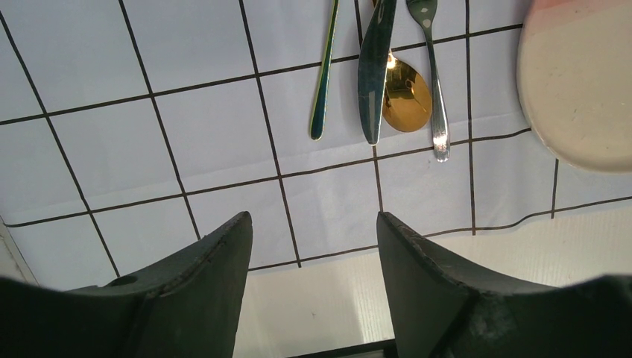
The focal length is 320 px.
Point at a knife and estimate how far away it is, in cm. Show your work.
Pixel: (375, 44)
Edge pixels: (359, 69), (386, 73)
Span in the image = sqrt((386 - 359)**2 + (73 - 69)**2) = 27 px
Actual span ~ 2.0 cm
Depth = focal length * actual span / span in the image = 320 * 2.0 / 27 = 23.7 cm
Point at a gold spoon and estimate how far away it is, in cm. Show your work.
Pixel: (407, 108)
Edge pixels: (405, 131), (411, 67)
Span in the image = sqrt((411 - 405)**2 + (131 - 67)**2) = 64 px
Actual span ~ 4.9 cm
Depth = focal length * actual span / span in the image = 320 * 4.9 / 64 = 24.5 cm
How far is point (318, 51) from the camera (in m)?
0.24
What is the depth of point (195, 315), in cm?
7.9
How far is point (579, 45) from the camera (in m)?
0.24
